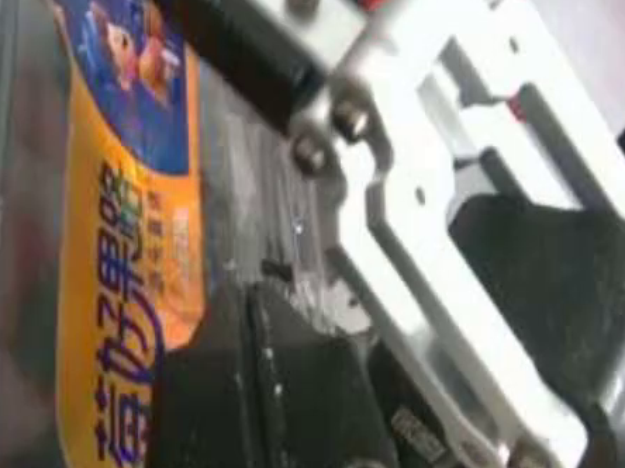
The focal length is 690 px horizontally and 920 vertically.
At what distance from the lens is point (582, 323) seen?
99 millimetres

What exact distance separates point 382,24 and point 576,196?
0.128 ft

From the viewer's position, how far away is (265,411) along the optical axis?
0.100 meters

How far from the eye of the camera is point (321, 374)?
108 mm

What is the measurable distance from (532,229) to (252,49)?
47 mm

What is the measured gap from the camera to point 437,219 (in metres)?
0.093

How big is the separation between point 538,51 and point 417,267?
34 mm

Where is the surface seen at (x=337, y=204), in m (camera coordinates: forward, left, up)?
(0.095, -0.003, 0.003)

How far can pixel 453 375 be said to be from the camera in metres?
0.098

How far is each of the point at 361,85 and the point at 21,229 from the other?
8.9 centimetres

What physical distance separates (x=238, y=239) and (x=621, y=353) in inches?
5.78

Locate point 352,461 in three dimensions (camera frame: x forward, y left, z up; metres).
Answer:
(0.092, -0.005, -0.022)

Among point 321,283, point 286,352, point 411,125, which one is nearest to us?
point 411,125

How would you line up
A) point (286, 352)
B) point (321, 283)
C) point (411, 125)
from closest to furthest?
1. point (411, 125)
2. point (286, 352)
3. point (321, 283)

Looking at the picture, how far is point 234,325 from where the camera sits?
0.398 ft

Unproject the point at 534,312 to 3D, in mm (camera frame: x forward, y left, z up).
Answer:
(103, -30, -8)

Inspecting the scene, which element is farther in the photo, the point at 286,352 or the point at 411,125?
the point at 286,352

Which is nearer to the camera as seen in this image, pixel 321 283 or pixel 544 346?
pixel 544 346

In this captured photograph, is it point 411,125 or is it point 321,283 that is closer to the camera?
point 411,125

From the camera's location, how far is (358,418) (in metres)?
0.100

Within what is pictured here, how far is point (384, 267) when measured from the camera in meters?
0.095

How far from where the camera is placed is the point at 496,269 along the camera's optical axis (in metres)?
0.109
